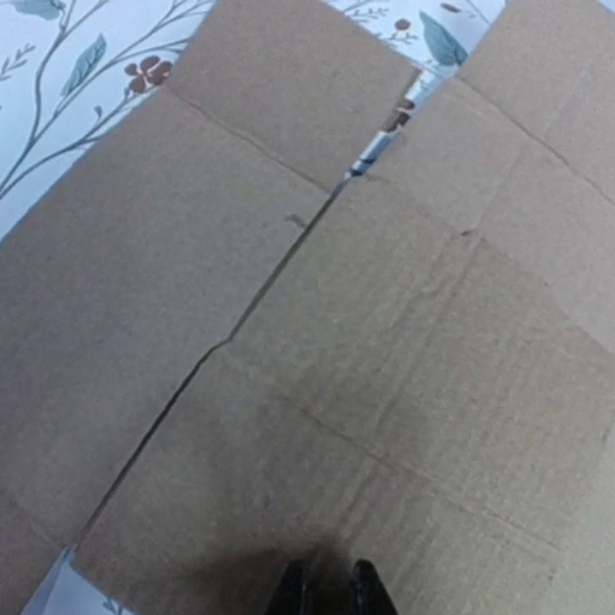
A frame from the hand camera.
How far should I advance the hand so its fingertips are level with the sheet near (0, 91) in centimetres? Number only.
7.5
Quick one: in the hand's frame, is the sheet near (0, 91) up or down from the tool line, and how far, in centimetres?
up 10.7
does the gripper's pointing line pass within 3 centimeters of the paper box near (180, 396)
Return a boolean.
false
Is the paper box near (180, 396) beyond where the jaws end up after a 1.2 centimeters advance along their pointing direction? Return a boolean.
true
